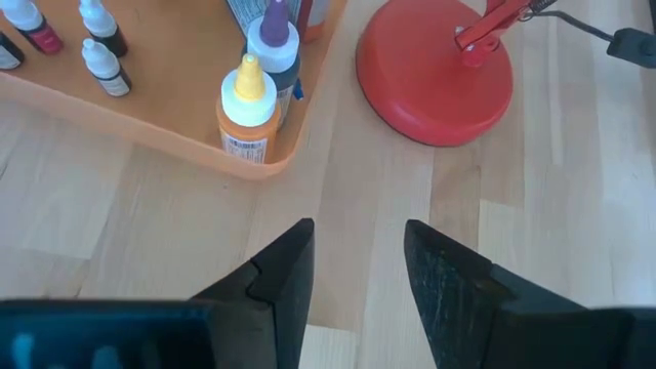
Suppose you stand behind the camera facing the same way. Which shoulder, left or right, is the tray at <182, 35> farther from? Return JSON.
Answer: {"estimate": "right"}
Suppose the tray at <182, 35> gets flicked horizontally so it crosses the whole picture before leaving. Does it go right or left? Return JSON.
Answer: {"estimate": "right"}
